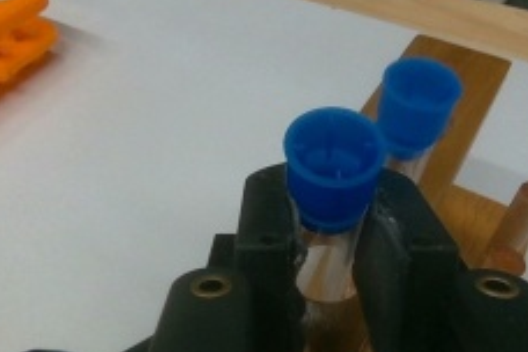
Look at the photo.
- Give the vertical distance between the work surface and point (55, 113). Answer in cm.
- Roughly 0.0cm.
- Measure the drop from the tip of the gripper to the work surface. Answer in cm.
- Roughly 10.3cm.
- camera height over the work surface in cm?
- Roughly 19.2cm.
